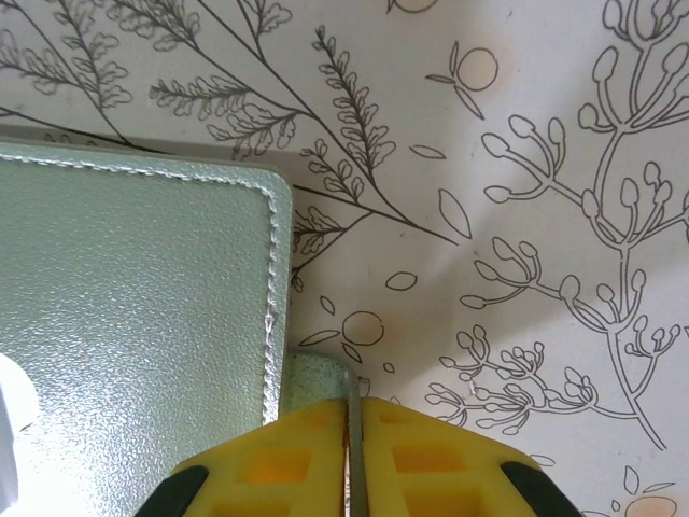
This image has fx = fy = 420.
Euclidean the card holder at (129,312)–pixel (512,91) (inches): 3.3
pixel (181,353) camera distance (inches): 3.5
closer to camera (pixel (647,94) vs pixel (537,395)): pixel (647,94)
range pixel (619,219) to pixel (647,94) (inches): 0.9
the card holder at (129,312) depth estimate (inches): 3.4
lens-to-pixel (670,60) distance (inches): 2.8
pixel (512,91) depth value (inches): 2.9
